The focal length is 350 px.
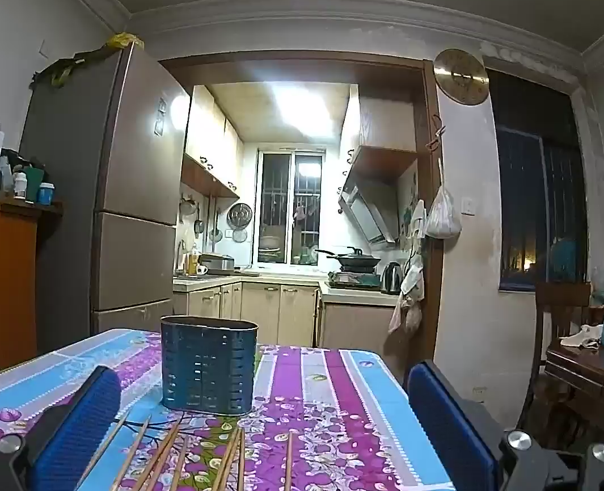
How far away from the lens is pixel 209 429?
1.396 feet

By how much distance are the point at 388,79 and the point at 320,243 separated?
235.1 centimetres

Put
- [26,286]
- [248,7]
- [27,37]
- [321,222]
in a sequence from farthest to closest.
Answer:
[321,222] → [248,7] → [27,37] → [26,286]

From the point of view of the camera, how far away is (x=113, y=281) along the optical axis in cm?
111.0

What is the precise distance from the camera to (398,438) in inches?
17.10

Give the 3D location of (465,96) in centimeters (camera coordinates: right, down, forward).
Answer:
(93.8, -85.0, 169.1)

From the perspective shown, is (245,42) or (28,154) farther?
(245,42)

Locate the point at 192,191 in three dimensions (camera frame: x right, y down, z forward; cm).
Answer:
(-108.9, -56.0, 336.0)

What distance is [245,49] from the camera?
175.7cm

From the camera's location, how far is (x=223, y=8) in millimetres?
1731

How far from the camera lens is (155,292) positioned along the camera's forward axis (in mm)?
1406

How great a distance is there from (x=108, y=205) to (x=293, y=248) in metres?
3.019

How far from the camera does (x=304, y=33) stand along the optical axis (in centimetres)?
174.8

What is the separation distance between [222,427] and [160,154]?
4.170ft

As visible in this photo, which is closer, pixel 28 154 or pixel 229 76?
pixel 28 154

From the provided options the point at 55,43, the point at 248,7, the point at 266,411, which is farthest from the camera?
the point at 248,7

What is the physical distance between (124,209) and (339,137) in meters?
2.908

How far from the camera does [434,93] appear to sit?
169.9 centimetres

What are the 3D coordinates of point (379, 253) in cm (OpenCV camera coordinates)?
(66.8, 6.3, 296.9)

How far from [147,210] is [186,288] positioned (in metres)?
0.774

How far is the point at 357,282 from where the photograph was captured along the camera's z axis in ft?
8.144

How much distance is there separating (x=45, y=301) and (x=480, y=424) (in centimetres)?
142.4

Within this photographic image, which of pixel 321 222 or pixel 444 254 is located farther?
pixel 321 222
